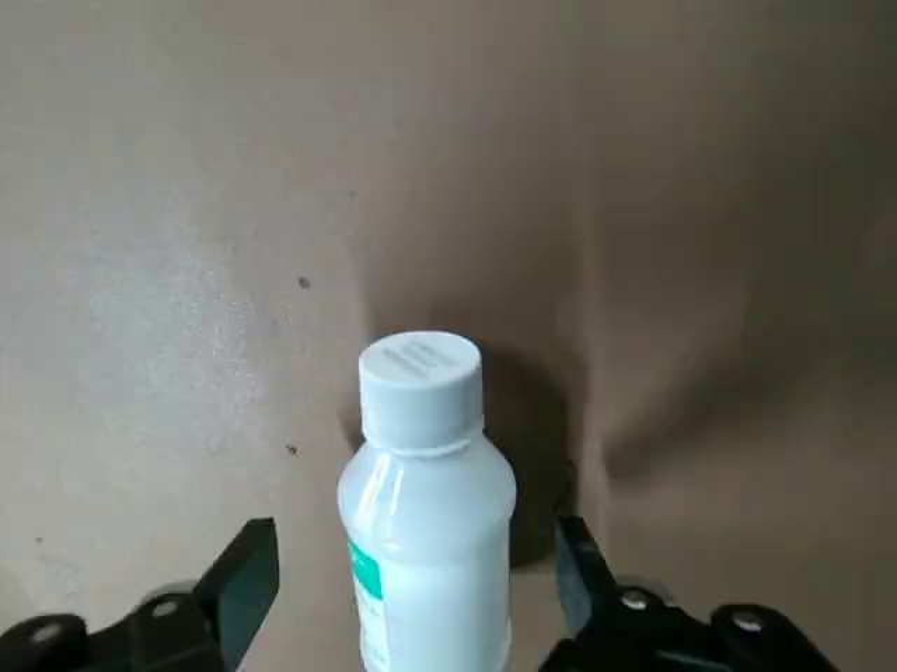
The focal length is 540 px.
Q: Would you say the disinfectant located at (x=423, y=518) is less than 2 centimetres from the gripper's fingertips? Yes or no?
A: No.
